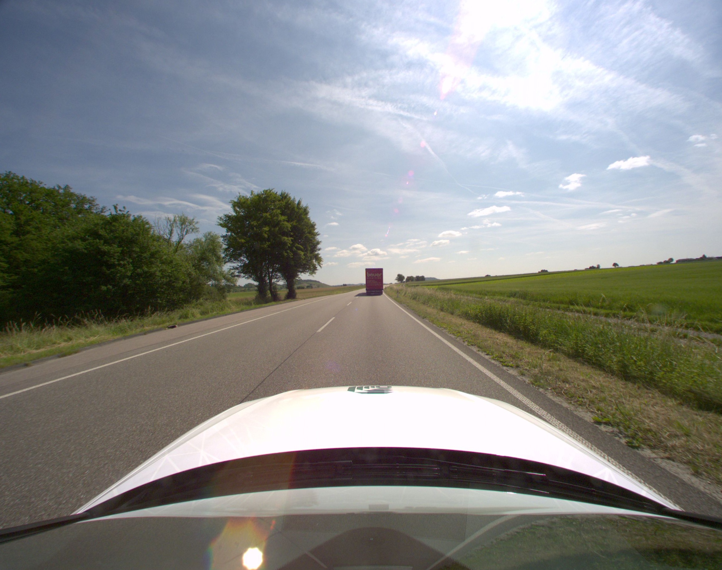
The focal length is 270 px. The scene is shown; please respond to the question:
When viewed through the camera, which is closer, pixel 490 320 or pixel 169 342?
pixel 169 342

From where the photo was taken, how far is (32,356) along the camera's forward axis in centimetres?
674

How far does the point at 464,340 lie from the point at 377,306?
11928mm

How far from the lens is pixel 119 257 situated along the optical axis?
23462mm

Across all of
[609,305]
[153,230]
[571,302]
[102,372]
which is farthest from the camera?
[153,230]

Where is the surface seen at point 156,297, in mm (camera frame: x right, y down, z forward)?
(-20005, 1309, 25733)

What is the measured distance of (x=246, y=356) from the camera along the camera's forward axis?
5.98 metres

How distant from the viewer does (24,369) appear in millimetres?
5979

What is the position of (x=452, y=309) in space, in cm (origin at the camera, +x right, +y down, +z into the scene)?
(458, 138, 1434)

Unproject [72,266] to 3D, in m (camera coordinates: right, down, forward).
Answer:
(-26.73, -1.52, 24.56)

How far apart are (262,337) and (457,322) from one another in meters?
6.98

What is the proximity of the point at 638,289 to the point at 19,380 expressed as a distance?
25.2 meters

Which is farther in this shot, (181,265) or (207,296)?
(207,296)

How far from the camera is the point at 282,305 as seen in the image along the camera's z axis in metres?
23.9

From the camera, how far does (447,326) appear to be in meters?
9.65

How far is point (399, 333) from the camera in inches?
332

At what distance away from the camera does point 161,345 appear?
7.74 m

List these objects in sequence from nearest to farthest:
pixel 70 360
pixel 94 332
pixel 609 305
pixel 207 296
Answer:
pixel 70 360, pixel 94 332, pixel 609 305, pixel 207 296

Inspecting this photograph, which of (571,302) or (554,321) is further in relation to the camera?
(571,302)

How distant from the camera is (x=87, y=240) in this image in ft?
76.4

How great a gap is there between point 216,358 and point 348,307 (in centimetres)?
1293

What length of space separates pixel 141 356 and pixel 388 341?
5.99 metres

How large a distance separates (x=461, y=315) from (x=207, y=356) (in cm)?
1030
